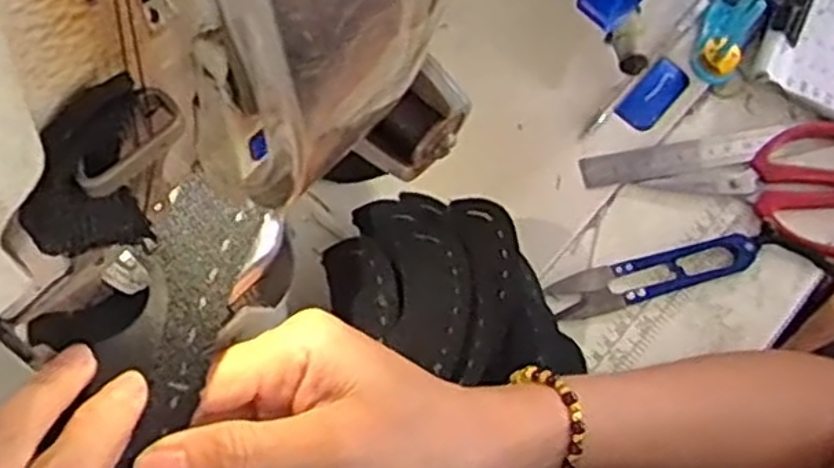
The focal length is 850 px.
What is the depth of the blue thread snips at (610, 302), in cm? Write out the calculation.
Opposite edges: (549, 296), (763, 239)
Physical span ≈ 12.3 cm
Span in pixels = sqrt((763 - 549)^2 + (296 - 239)^2) = 221 px
Distance from the camera = focal length * physical span / span in pixels = 850 * 12.3 / 221 = 47.3 cm
